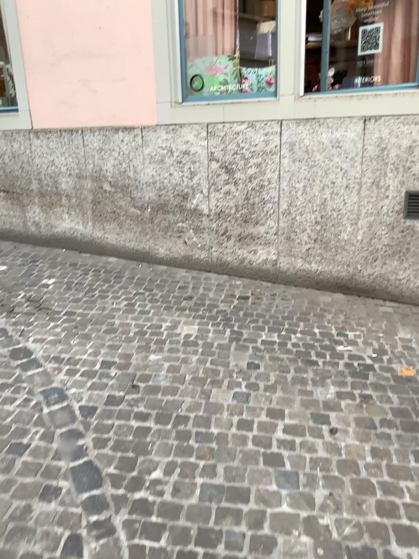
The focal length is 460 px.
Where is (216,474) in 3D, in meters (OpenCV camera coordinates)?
(0.03, 0.84, 1.94)

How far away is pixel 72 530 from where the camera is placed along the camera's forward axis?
170cm

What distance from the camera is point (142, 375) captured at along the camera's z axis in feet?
8.54

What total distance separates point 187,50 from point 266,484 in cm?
358

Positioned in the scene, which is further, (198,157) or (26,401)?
(198,157)

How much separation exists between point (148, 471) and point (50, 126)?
358cm

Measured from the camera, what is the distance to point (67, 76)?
425 cm

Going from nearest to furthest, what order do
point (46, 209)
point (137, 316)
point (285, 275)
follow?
point (137, 316)
point (285, 275)
point (46, 209)

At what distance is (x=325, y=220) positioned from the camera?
373 centimetres

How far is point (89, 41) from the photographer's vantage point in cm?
408

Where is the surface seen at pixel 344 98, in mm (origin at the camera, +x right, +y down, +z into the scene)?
(1011, -1298, 3447)

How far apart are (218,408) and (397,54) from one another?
3037 millimetres

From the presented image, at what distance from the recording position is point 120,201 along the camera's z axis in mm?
4387

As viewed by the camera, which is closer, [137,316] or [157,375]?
[157,375]

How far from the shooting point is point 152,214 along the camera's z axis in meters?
4.29

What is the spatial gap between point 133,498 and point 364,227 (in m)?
2.64

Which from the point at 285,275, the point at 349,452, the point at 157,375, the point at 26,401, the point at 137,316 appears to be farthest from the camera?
the point at 285,275

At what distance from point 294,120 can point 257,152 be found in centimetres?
38

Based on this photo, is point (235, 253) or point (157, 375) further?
point (235, 253)

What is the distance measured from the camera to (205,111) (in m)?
3.89

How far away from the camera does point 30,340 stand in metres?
2.95

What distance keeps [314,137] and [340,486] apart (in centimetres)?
260

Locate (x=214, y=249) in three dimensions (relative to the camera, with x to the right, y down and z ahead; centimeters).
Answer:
(5, -22, 415)
